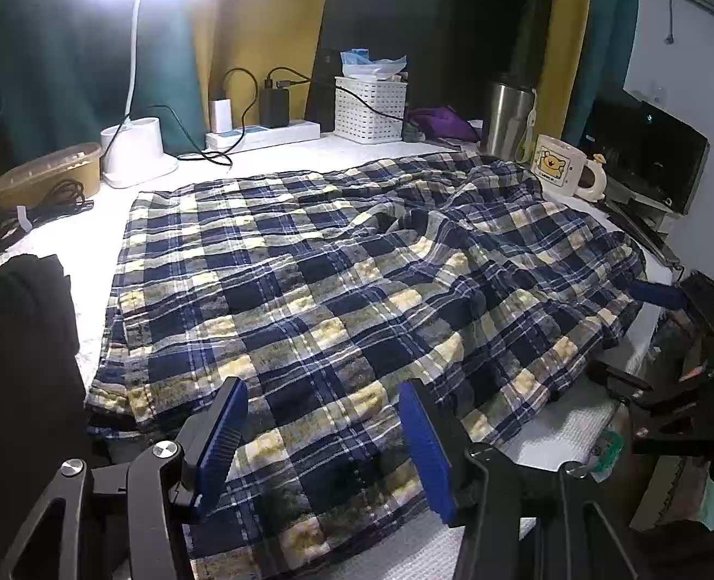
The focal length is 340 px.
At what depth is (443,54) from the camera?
2.083 ft

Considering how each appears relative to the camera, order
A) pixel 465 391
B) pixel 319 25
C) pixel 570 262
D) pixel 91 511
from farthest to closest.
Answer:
pixel 319 25
pixel 570 262
pixel 465 391
pixel 91 511

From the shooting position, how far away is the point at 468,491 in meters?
0.066

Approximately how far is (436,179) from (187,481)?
1.262 feet

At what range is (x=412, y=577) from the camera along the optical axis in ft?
0.323

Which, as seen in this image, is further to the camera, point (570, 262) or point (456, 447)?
point (570, 262)

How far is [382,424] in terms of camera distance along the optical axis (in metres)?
0.135

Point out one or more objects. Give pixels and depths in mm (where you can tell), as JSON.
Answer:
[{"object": "coiled cable", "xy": [28, 214]}, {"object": "bear mug", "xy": [563, 165], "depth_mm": 455}, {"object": "white basket", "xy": [370, 108], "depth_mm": 488}, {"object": "power strip", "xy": [262, 135], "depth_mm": 475}, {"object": "steel tumbler", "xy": [509, 119], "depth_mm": 472}, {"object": "white towel-covered table", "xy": [381, 567], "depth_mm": 102}]

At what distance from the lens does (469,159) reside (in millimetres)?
444

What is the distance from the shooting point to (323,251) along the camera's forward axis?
0.733 feet

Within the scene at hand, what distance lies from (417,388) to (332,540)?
6.6 centimetres

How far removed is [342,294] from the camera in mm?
201

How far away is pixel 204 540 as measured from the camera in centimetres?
8.6

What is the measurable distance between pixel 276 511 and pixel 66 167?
42.3 cm

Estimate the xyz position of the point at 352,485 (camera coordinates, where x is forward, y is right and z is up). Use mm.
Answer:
(116, 0, -76)

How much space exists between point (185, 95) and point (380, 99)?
12.13 inches

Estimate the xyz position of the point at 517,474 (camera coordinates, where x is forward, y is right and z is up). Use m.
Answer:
(0.066, 0.040, -0.044)

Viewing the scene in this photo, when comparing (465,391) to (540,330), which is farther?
(540,330)
